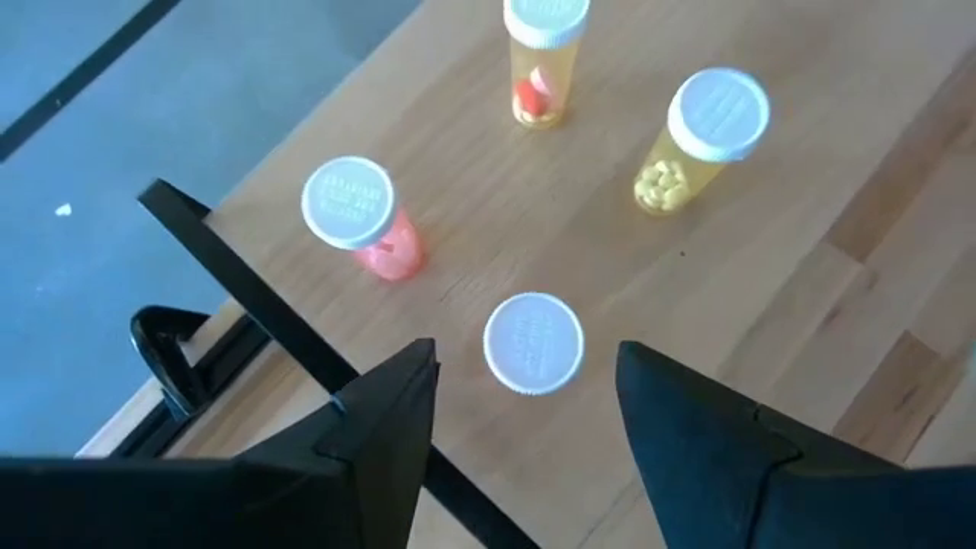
The z-distance from the camera to the white-capped bottle is thirteen centimetres.
